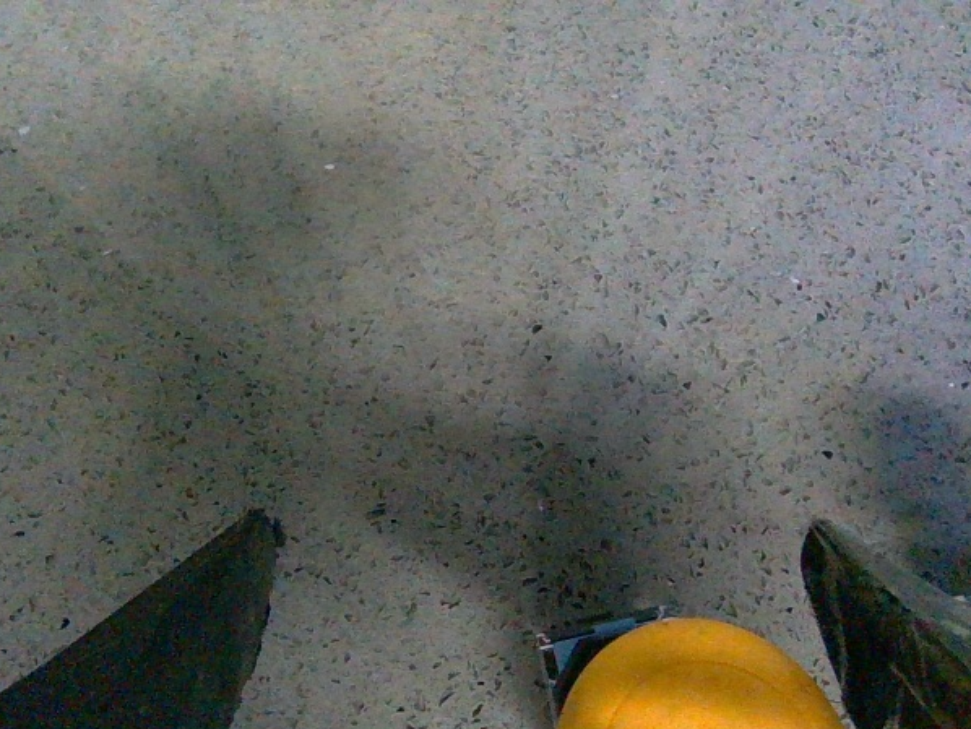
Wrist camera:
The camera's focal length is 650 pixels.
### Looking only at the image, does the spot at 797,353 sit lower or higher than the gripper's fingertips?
higher

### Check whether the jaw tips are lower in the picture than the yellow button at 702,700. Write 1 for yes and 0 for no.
0

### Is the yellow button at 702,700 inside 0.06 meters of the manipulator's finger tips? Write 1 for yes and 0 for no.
1

